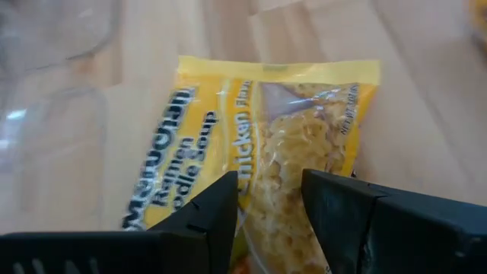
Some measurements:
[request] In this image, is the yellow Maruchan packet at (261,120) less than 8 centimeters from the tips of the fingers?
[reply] yes
